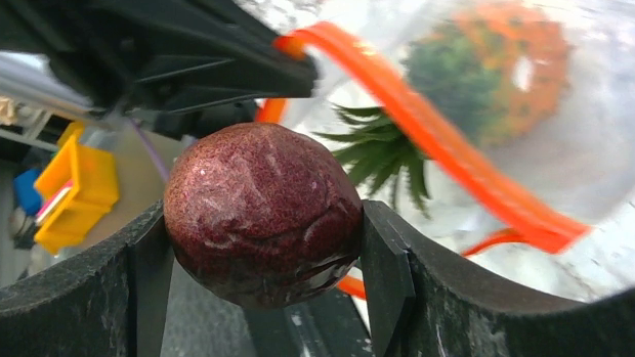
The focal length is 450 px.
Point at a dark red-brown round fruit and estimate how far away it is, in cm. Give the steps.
Pixel: (261, 201)
Endpoints: (173, 244), (352, 185)
Apparent size = sqrt((352 - 173)^2 + (244 - 185)^2) = 188 px
Physical size ≈ 5.3 cm
Distance = focal length * physical size / apparent size = 450 * 5.3 / 188 = 12.7 cm
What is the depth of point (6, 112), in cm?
215.0
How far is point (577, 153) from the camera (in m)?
0.306
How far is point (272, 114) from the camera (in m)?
0.218
